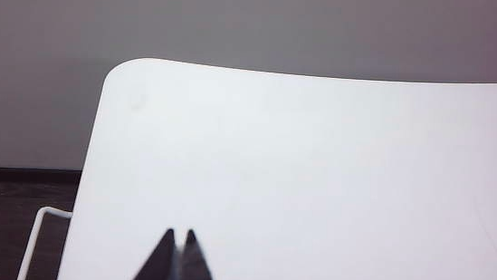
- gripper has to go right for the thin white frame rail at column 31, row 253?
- no
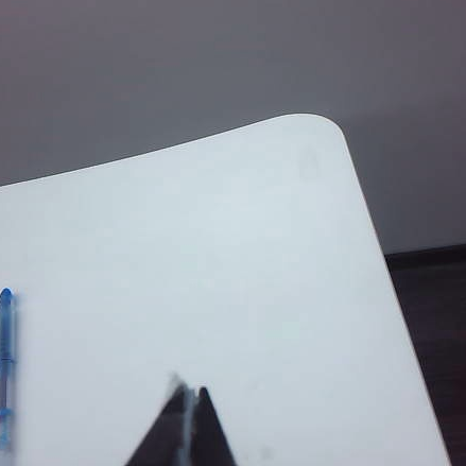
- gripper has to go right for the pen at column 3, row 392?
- no
